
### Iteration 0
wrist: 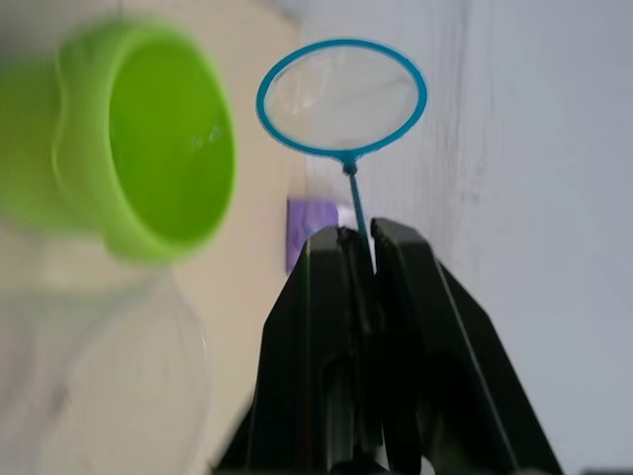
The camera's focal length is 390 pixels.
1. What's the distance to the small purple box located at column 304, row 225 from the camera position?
0.561 m or so.
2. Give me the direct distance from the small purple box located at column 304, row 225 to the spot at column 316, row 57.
Approximately 0.380 m.
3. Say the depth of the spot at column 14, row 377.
Its depth is about 0.217 m.
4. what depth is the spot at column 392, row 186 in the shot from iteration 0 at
It's roughly 0.683 m from the lens.

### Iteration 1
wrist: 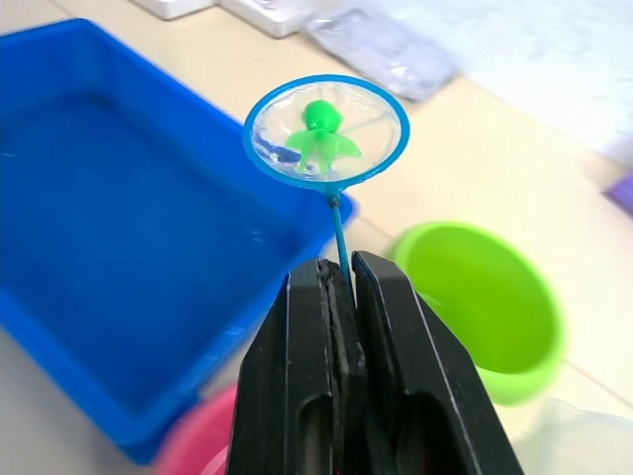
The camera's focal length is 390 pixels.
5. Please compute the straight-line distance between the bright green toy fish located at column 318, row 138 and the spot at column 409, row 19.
Around 0.603 m.
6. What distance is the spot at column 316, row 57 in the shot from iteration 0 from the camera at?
It's roughly 0.188 m from the lens.
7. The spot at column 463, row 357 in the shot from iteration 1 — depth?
0.062 m from the camera.
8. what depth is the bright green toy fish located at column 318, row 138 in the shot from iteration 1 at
Maybe 0.172 m.
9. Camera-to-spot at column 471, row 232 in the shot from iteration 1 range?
The depth is 0.261 m.
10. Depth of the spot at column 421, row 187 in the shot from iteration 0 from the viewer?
Maybe 0.675 m.
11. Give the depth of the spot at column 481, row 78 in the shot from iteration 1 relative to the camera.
About 0.651 m.
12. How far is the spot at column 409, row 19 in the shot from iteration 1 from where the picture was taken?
Approximately 0.656 m.
